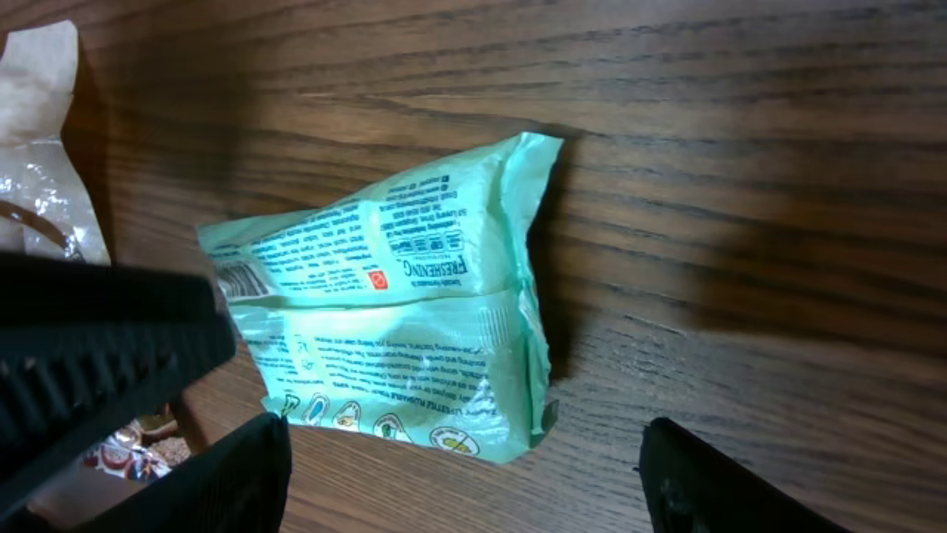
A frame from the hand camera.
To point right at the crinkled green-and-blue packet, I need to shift 23 mm to the left and 15 mm up.
